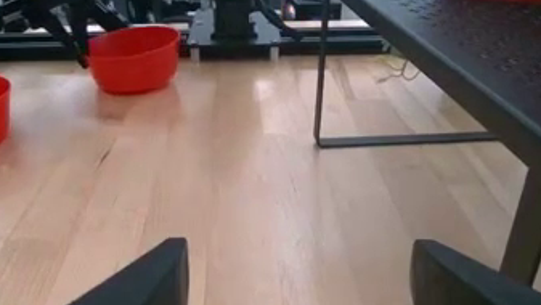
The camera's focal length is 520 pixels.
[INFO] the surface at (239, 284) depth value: 13 inches.
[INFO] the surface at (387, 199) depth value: 17 inches.
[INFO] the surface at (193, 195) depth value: 17 inches.
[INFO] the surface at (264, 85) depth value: 26 inches.
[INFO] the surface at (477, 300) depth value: 3 inches.
